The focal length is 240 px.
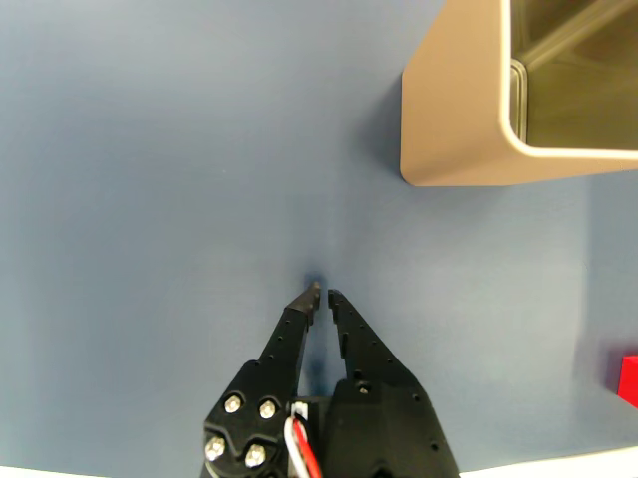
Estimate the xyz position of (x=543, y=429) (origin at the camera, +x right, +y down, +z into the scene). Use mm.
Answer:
(152, 125, 157)

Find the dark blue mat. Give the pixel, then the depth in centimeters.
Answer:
(151, 199), 15.4 centimeters

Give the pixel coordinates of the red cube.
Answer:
(629, 379)

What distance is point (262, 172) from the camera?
0.15m

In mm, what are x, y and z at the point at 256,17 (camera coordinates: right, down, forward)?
(-34, -136, 149)

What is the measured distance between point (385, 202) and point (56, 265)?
0.700 feet

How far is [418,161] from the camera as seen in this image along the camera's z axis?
0.13 meters

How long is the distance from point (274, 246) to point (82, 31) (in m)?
0.18

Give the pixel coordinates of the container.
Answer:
[470, 111]

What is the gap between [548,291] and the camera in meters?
0.15

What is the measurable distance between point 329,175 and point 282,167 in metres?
0.03

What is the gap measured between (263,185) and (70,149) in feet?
0.41

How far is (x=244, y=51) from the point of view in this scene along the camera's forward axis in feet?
0.49

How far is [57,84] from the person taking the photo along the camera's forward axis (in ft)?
0.50

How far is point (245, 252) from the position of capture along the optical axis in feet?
0.51

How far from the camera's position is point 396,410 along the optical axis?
2.91 inches

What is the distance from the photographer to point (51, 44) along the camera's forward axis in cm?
15.1
